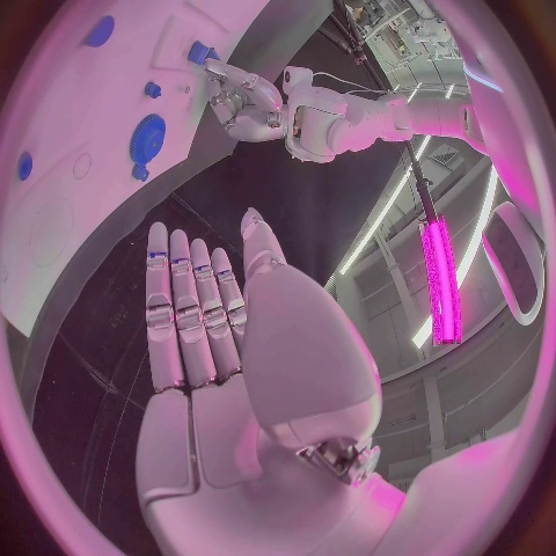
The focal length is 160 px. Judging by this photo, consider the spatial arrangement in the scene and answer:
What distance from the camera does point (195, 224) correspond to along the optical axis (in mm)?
807

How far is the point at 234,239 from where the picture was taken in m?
0.911

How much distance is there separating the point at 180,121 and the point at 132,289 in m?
0.654

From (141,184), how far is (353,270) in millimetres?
3231

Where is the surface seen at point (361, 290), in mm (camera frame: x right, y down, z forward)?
(1711, 195, 2716)

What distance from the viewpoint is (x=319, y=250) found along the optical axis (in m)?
1.004

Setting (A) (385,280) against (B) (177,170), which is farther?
(A) (385,280)

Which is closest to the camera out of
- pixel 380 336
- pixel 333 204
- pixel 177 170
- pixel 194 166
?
pixel 177 170

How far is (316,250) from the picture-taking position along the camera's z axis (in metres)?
1.002

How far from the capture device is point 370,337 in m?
2.200

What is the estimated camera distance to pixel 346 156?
748 mm

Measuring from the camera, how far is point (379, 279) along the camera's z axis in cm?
252.8

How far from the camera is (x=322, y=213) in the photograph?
2.922 ft

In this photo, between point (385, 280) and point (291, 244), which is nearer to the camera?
point (291, 244)

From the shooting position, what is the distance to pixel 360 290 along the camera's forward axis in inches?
107.38

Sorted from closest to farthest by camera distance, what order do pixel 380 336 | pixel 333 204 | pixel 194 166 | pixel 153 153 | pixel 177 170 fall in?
pixel 153 153 < pixel 177 170 < pixel 194 166 < pixel 333 204 < pixel 380 336

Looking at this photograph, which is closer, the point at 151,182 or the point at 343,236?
the point at 151,182

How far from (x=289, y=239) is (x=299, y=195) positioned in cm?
22.1

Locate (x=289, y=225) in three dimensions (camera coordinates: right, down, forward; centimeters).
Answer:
(9.6, -24.7, 90.2)

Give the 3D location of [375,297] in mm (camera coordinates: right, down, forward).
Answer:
(1861, 284, 2460)

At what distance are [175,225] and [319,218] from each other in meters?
0.823

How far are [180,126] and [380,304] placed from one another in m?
3.012

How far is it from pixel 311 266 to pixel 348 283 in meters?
1.578
